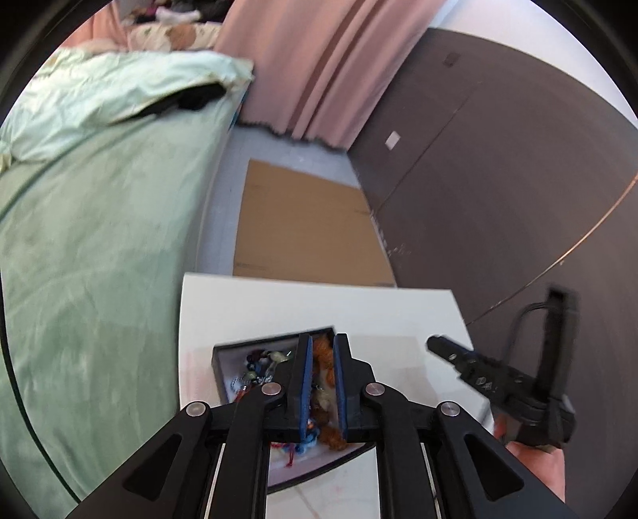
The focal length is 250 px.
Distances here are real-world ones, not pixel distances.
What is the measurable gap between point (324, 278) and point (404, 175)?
2.126 feet

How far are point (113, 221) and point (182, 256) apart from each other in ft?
0.366

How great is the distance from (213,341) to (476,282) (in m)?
0.787

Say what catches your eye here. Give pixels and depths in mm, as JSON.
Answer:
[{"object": "white table", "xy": [379, 311], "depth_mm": 326}, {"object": "black jewelry box", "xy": [255, 347], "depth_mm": 188}]

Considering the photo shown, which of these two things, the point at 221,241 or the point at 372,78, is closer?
the point at 221,241

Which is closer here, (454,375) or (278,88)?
(454,375)

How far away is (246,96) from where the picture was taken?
109.6 cm

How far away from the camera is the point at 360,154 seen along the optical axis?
1.450 m

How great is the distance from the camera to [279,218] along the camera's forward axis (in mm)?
988

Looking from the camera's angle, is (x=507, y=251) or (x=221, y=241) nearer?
(x=507, y=251)

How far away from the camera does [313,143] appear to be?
4.991 feet

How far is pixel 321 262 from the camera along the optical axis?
0.955m

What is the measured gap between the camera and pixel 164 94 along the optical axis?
34.6cm

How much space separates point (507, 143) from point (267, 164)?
111.1 centimetres

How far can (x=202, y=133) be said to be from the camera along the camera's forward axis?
40.1cm

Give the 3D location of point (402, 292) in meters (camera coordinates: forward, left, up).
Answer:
(0.367, -0.126, -0.023)

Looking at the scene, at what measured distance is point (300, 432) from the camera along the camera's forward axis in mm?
63

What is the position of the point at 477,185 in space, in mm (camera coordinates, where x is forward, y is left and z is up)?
(703, -556, 326)
